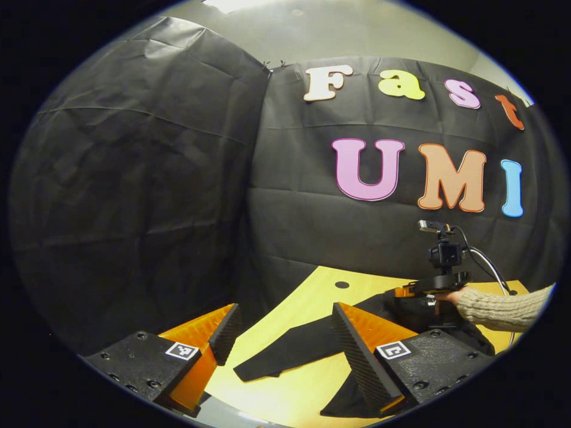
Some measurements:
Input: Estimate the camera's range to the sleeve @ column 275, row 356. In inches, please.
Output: 10 in
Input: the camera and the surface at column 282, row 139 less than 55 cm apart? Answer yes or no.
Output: No
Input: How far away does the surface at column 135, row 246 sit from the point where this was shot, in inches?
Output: 16 in
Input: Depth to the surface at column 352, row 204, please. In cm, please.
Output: 75 cm
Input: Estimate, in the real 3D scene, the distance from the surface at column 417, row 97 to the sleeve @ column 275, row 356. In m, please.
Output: 1.19 m
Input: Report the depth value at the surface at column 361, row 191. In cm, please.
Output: 74 cm
